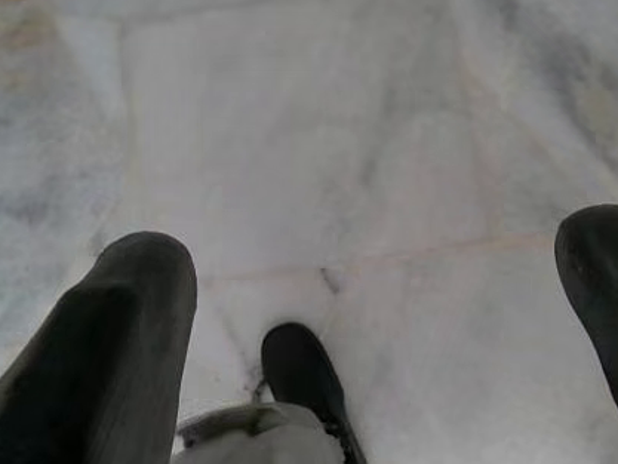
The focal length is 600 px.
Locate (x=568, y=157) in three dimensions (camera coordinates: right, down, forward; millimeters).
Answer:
(284, -80, 652)

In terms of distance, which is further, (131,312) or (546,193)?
(546,193)

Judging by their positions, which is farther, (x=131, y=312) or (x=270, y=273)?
(x=270, y=273)

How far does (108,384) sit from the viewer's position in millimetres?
68

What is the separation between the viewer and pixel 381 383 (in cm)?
64.5

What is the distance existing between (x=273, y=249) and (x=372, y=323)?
13.7 cm

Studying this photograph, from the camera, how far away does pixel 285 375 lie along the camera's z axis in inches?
24.84

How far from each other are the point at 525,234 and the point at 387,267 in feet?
0.50

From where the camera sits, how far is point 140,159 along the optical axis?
690 mm

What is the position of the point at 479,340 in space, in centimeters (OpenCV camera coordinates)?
(18.5, 11.8, 64.0)

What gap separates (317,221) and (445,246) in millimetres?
142

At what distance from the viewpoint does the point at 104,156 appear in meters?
0.69

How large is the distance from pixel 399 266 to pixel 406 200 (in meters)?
0.07

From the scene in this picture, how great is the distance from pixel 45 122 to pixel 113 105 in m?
0.08

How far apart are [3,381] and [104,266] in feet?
0.08

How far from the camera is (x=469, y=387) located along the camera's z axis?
2.091 ft

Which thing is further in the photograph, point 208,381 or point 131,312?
point 208,381

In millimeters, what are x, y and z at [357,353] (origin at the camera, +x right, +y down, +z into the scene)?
(54, 134, 649)

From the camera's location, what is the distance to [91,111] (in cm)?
70.1

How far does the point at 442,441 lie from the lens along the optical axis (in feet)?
2.08

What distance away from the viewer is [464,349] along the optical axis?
64.1 cm
